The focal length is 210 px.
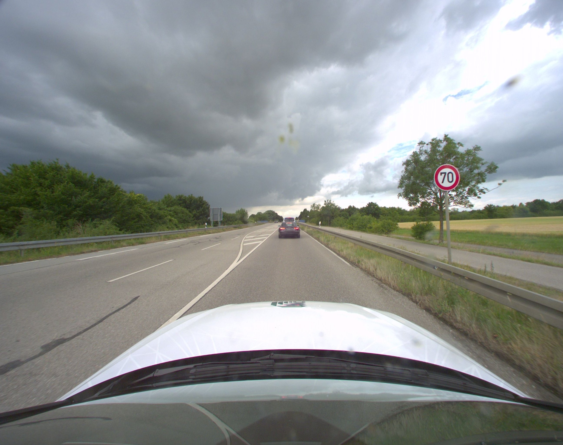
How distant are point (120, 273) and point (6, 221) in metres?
16.4

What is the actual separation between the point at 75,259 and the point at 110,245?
3432 mm

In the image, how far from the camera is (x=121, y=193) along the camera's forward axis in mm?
20355

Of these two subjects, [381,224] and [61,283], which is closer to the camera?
[61,283]

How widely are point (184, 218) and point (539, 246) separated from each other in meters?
42.6

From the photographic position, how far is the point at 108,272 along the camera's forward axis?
6.41 meters

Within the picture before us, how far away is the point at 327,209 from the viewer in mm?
48334

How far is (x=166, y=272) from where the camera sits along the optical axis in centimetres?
626

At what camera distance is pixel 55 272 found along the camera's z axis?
6.53 meters

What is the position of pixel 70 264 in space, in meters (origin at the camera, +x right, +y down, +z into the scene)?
(-7.83, 1.58, 7.68)

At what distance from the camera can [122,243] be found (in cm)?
1316

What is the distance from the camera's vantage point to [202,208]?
47568mm

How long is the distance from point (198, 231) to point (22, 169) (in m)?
14.9

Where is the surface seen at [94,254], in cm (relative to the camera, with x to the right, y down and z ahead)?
(-949, 161, 1047)

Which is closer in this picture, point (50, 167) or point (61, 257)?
point (61, 257)

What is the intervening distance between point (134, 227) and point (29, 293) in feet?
63.7

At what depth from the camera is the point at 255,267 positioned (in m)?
6.81

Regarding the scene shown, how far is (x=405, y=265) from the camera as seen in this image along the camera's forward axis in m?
5.38

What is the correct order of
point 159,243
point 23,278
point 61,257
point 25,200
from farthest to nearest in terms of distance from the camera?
1. point 25,200
2. point 159,243
3. point 61,257
4. point 23,278

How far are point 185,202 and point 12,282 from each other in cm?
4607

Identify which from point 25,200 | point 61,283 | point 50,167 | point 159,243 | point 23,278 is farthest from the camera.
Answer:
point 50,167

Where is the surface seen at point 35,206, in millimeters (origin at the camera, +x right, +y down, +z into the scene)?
(-19207, -1101, 16206)
